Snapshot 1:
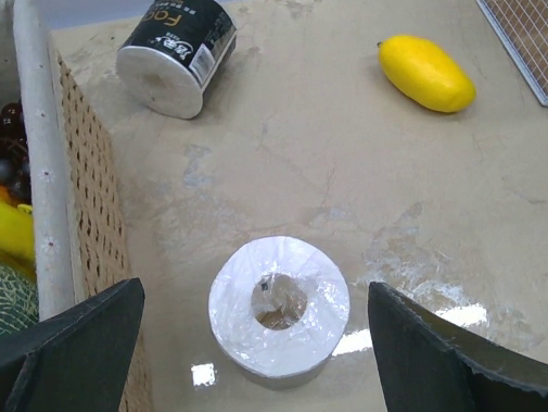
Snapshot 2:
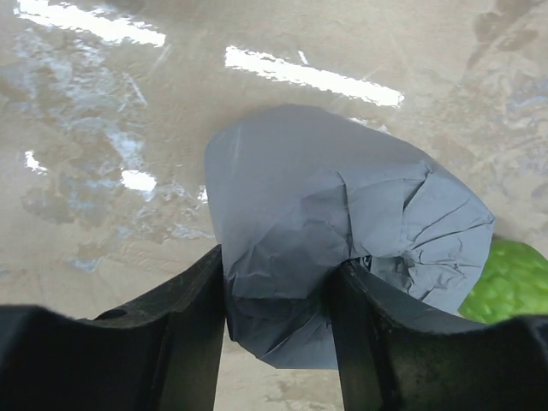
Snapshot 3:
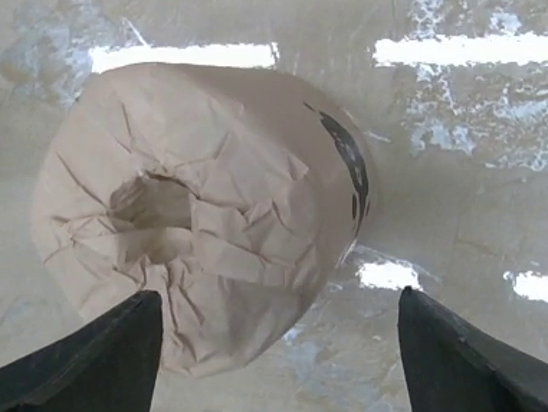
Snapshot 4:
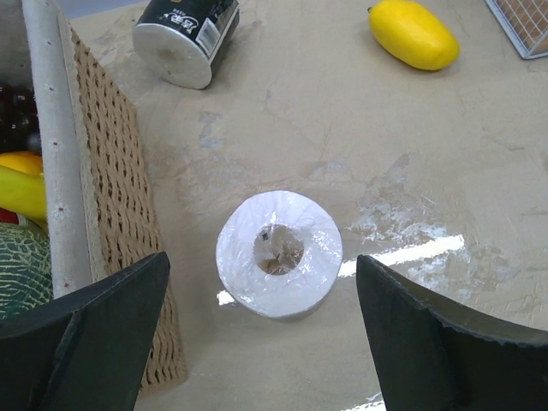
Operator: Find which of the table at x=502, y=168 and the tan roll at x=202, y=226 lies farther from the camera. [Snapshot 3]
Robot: table
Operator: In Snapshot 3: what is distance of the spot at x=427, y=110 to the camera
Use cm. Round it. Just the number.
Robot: 27
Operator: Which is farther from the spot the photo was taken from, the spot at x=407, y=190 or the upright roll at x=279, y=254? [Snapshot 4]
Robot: spot at x=407, y=190
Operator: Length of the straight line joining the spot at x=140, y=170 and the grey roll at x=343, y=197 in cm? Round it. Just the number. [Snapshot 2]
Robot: 18
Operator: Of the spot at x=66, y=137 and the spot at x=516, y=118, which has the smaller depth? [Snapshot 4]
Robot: spot at x=66, y=137
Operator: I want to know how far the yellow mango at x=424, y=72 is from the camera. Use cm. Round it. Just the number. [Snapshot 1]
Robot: 46
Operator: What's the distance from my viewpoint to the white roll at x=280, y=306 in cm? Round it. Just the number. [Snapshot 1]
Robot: 29
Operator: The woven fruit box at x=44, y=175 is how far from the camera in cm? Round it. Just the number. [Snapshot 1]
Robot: 26
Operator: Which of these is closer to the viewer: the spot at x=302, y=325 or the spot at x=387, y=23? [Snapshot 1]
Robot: spot at x=302, y=325
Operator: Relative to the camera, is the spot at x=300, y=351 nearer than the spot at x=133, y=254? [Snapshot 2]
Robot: yep
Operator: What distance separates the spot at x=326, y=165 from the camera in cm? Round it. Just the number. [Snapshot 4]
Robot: 39
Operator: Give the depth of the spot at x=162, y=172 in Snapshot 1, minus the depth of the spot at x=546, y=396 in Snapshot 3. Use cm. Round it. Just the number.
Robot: 39
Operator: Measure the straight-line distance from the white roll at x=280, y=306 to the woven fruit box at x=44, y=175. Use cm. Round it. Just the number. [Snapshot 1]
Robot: 17
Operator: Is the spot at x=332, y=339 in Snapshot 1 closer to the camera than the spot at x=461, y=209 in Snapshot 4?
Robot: yep
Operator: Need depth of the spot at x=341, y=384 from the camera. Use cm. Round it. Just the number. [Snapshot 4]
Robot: 31
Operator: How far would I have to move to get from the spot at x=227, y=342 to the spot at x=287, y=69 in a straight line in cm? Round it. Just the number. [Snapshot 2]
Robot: 23
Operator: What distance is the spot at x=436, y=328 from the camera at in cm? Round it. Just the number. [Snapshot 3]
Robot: 11
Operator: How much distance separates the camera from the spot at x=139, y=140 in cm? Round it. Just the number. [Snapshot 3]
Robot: 18
